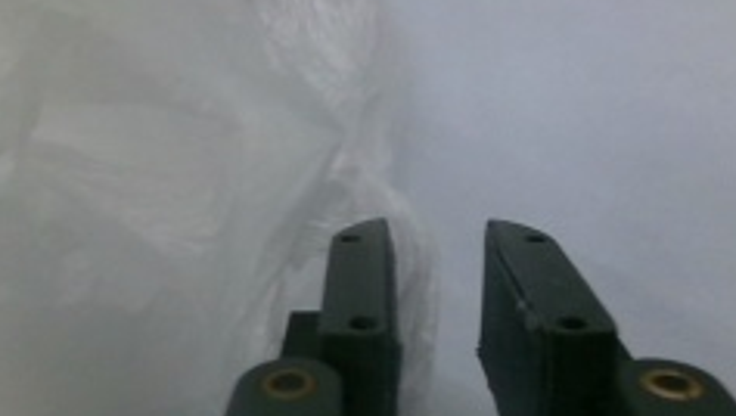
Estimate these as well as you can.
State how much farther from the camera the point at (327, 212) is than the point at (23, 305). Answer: 2.4 cm.
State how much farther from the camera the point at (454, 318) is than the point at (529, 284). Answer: 5.6 cm.
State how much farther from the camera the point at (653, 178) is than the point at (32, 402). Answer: 3.6 cm.
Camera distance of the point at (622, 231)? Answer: 15.6 cm.
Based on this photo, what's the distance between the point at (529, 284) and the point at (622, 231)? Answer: 8.1 cm.
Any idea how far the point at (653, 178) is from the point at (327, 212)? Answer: 8.0 cm.
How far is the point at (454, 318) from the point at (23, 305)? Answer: 9.1 cm.
